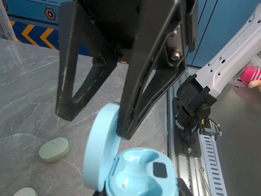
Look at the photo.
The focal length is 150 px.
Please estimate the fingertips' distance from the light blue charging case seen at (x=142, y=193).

1.5 centimetres

